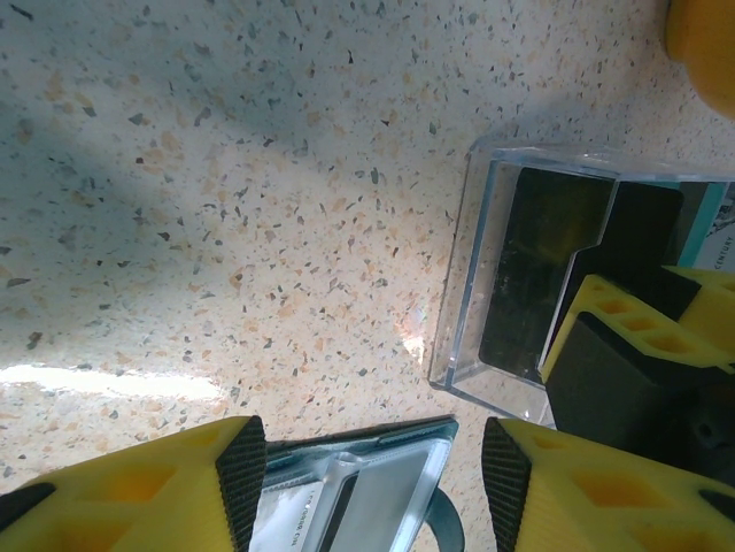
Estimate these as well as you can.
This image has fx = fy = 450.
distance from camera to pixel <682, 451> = 4.1 in
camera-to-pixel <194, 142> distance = 4.1 in
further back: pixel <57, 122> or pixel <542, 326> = pixel <542, 326>
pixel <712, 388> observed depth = 3.9 in
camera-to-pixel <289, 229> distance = 5.0 in
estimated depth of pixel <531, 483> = 2.7 in
